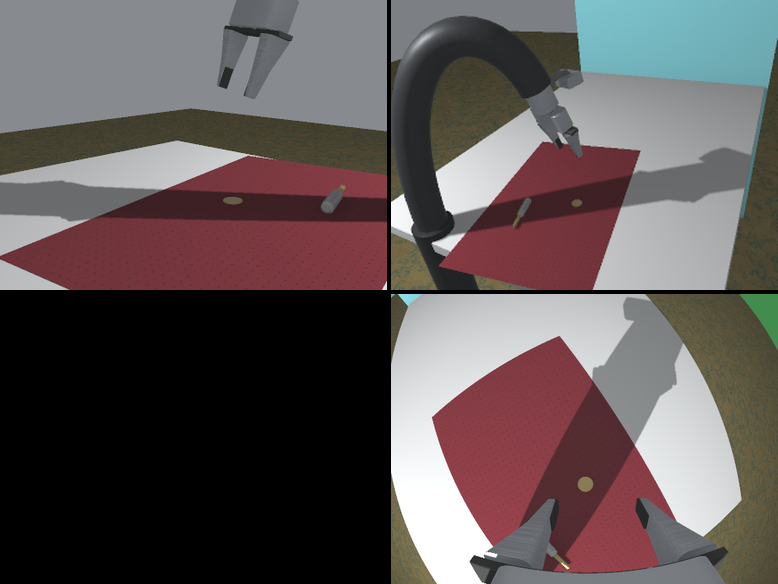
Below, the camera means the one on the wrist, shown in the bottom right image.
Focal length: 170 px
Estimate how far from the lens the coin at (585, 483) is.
0.27 meters
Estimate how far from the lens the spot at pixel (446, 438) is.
0.26 meters
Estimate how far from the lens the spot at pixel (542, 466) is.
0.27 meters
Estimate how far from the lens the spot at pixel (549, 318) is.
0.31 meters
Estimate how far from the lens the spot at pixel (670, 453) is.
0.29 meters
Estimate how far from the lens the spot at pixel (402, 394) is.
0.25 meters
